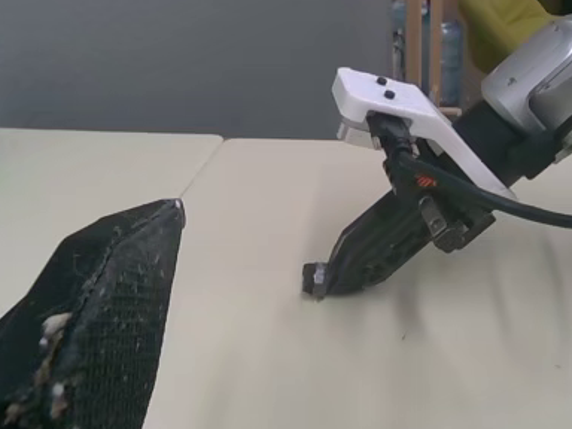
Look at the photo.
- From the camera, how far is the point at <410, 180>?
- around 25.8 centimeters
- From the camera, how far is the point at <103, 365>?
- around 7.2 centimeters
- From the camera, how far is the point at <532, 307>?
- around 33.4 centimeters
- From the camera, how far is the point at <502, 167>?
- around 29.0 centimeters
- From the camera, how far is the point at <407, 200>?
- around 28.3 centimeters
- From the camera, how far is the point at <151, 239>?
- around 8.9 centimeters
